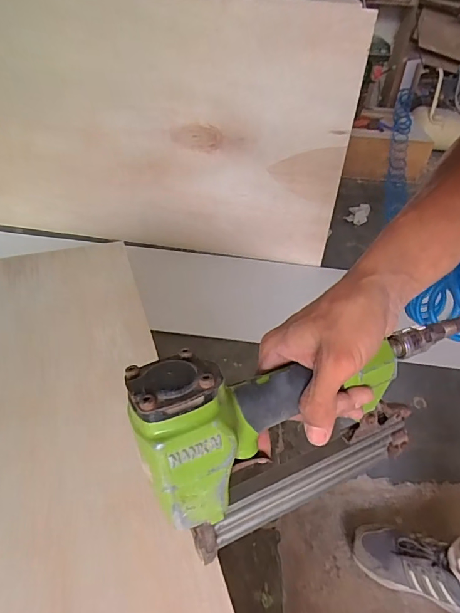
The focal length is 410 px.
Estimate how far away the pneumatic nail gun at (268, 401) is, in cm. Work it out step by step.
Endpoints: (134, 433), (406, 435)
True size ≈ 20.6 cm
Size in the image = √((406 − 134)² + (435 − 433)²) = 272 px
Depth = focal length × true size ÷ size in the image = 410 × 20.6 ÷ 272 = 31.1 cm
